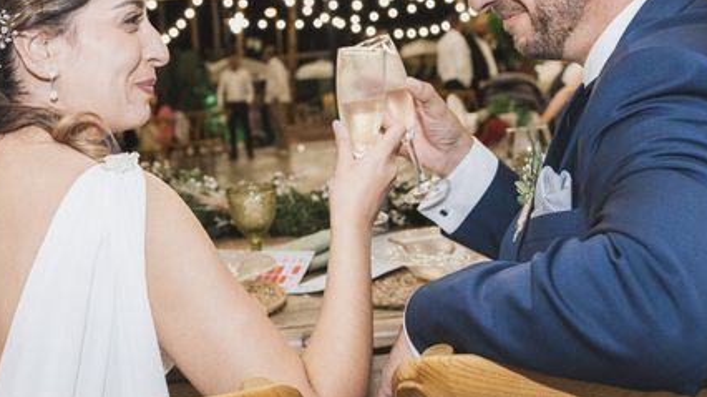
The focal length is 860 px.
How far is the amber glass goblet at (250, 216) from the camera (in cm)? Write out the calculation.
Edges: (251, 182), (252, 248)
Physical span ≈ 17.4 cm
Span in the image = sqrt((252 - 251)^2 + (248 - 182)^2) = 66 px
Distance = focal length * physical span / span in the image = 860 * 17.4 / 66 = 226.7 cm
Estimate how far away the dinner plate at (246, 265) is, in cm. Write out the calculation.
Edges: (222, 260), (274, 262)
Physical span ≈ 12.4 cm
Span in the image = sqrt((274 - 222)^2 + (262 - 260)^2) = 52 px
Distance = focal length * physical span / span in the image = 860 * 12.4 / 52 = 205.1 cm
